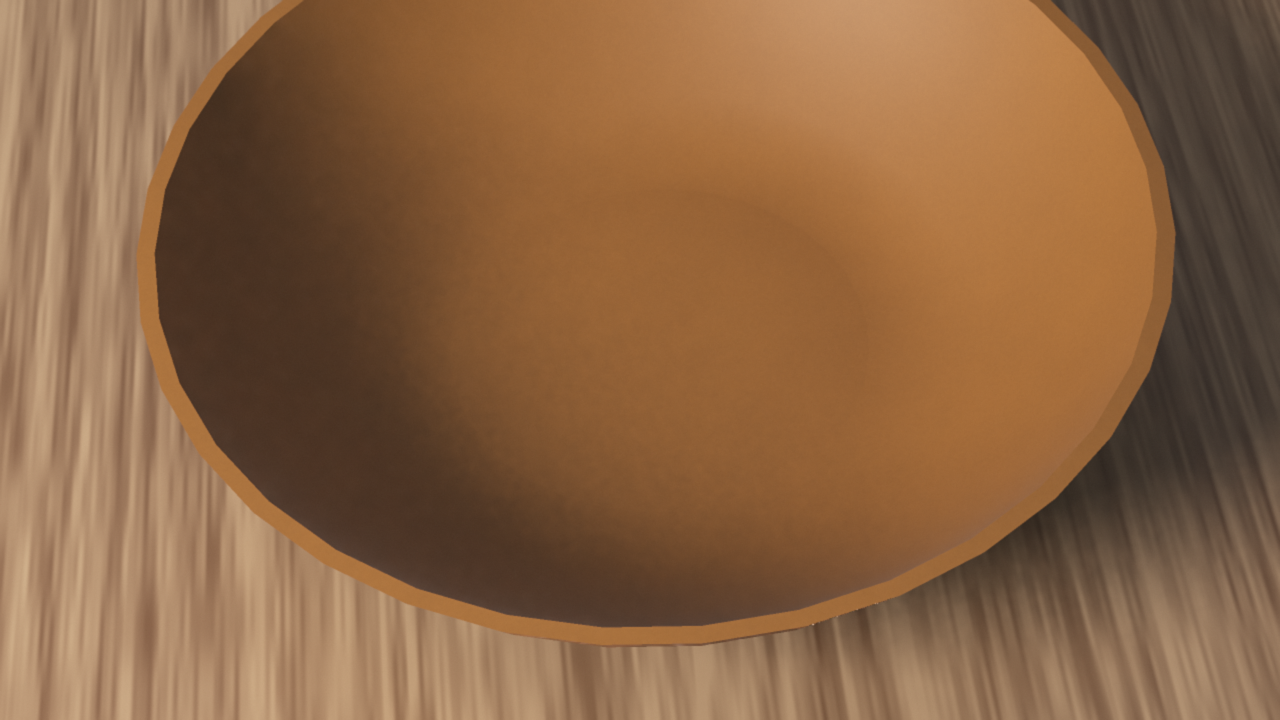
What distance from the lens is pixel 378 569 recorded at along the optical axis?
38.2 centimetres

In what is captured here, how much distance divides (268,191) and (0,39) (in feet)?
0.307

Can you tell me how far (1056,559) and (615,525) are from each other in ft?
0.240

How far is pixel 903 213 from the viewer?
46.4 centimetres

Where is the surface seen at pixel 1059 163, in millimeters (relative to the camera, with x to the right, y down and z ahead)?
(73, -34, 445)

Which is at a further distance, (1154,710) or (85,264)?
(85,264)

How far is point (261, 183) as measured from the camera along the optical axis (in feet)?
1.479

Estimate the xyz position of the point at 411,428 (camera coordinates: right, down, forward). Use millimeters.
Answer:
(-39, 12, 440)

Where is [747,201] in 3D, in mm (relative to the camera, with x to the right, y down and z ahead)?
(20, -29, 471)

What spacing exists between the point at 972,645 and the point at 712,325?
0.077m

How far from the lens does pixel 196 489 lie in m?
0.439

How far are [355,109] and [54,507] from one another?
91 mm

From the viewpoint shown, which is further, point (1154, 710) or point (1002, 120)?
point (1002, 120)

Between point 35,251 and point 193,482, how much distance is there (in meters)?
0.065

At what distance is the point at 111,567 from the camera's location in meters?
0.429

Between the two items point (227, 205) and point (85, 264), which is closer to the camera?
point (227, 205)

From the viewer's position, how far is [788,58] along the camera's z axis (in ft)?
1.569

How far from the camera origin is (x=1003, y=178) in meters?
0.454

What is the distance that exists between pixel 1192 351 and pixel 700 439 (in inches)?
3.52

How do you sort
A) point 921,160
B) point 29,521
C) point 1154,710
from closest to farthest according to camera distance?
1. point 1154,710
2. point 29,521
3. point 921,160

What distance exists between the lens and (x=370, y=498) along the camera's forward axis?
419 millimetres

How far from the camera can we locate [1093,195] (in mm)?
437

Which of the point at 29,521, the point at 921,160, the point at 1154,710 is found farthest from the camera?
the point at 921,160
